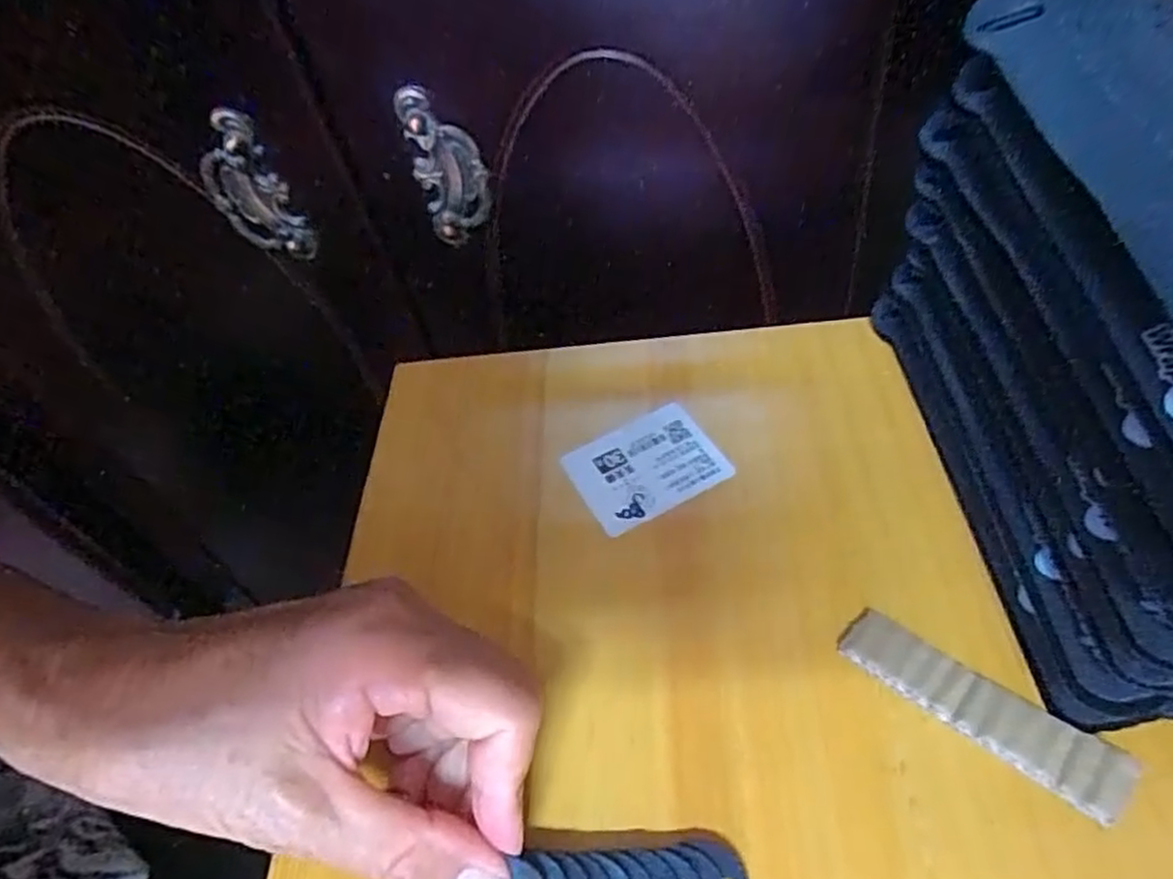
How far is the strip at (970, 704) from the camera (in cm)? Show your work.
Edge pixels: (853, 620), (1131, 800)
Actual span ≈ 10.4 cm
Apparent span = √((1131 − 853)² + (800 − 620)²) = 331 px
Focal length ≈ 730 px
Depth = focal length × actual span ÷ apparent span = 730 × 10.4 ÷ 331 = 22.9 cm
